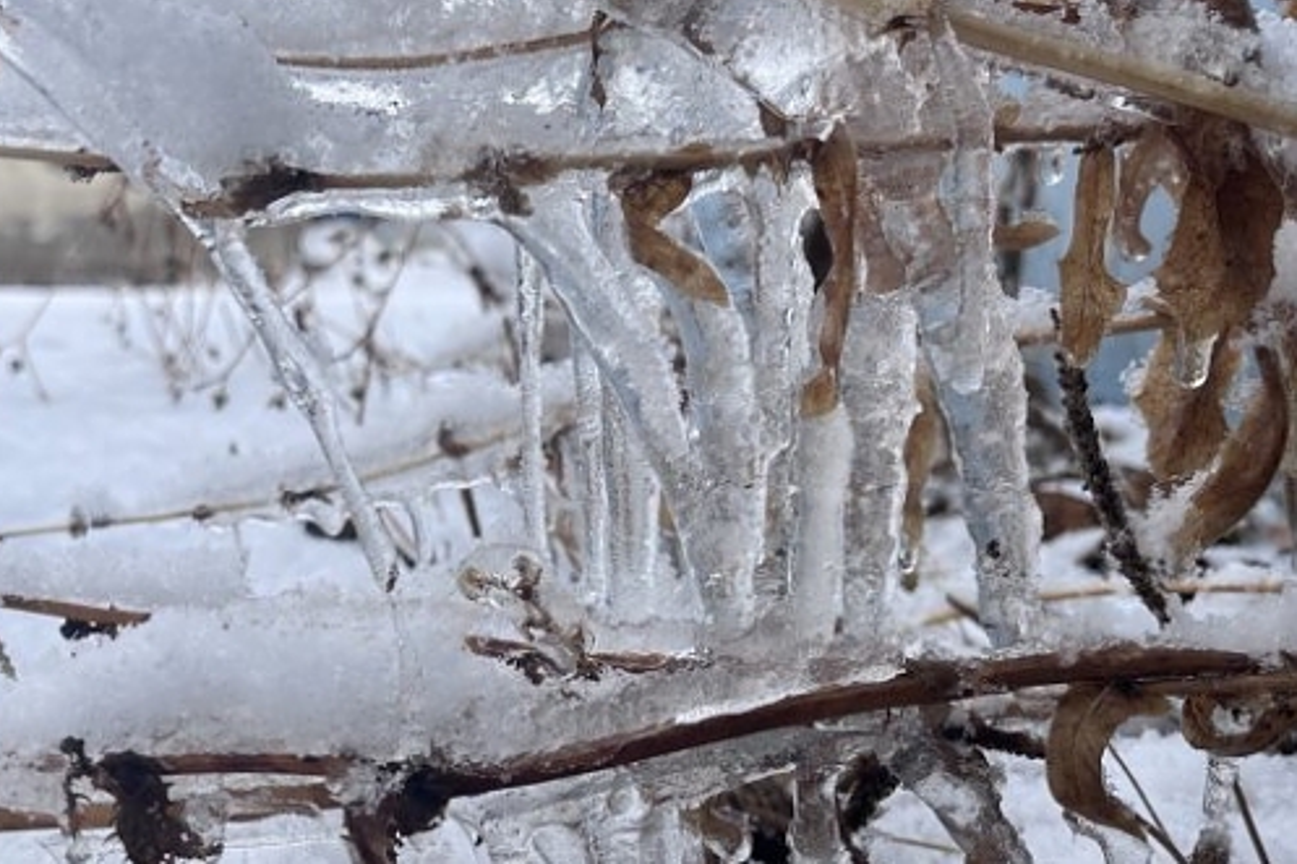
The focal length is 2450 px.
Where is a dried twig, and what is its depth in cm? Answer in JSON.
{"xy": [1105, 486], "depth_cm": 54.0}
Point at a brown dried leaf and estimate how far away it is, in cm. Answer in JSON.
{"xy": [1206, 288], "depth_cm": 47.8}
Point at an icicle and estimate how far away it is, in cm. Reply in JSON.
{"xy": [773, 353], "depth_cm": 49.4}
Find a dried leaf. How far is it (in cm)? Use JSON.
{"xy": [841, 264], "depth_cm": 43.5}
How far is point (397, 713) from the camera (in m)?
0.434
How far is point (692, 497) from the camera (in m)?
0.472
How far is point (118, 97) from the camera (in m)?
0.406
